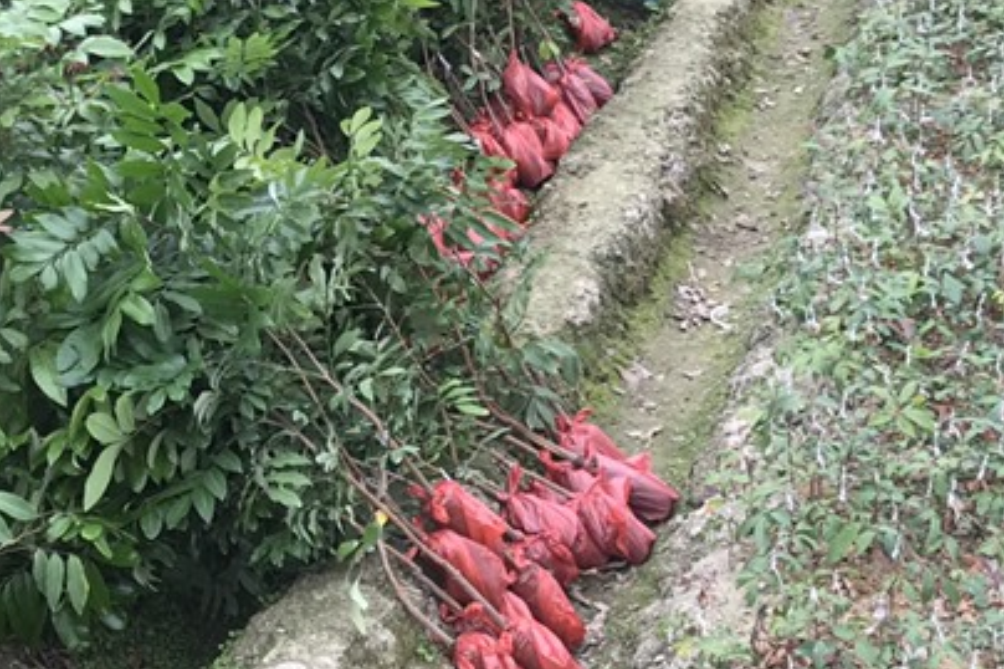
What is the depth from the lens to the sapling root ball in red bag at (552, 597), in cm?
417.6
